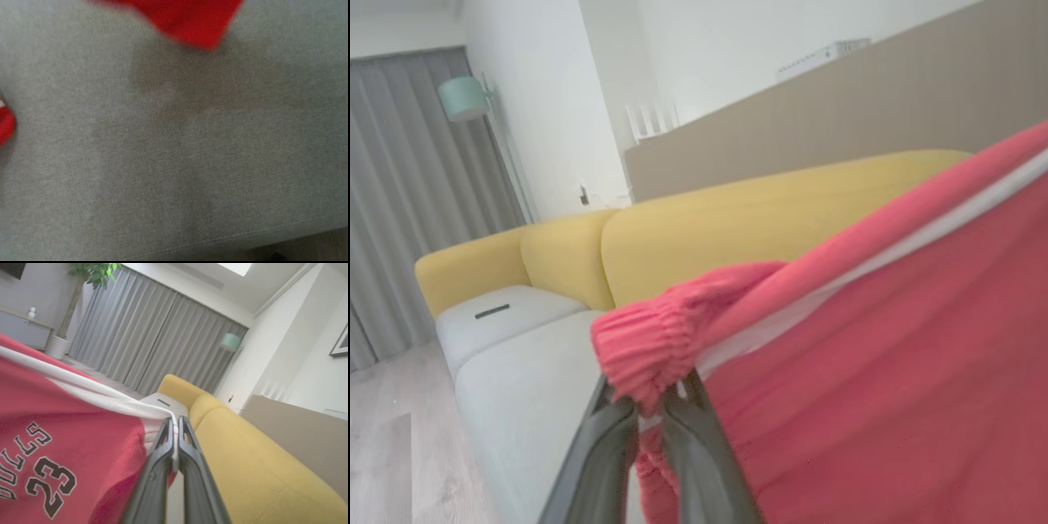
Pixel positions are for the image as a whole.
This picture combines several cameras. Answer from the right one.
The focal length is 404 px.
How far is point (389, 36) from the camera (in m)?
2.757
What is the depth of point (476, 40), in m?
2.801
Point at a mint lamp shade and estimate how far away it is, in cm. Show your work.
Position in the image: (463, 97)
Edges: (441, 105), (489, 91)
Size in pixels = √((489 - 441)² + (105 - 91)²) = 50 px
Physical size ≈ 32.1 cm
Distance = focal length × physical size / size in pixels = 404 × 32.1 / 50 = 259.4 cm
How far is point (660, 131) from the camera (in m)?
1.743
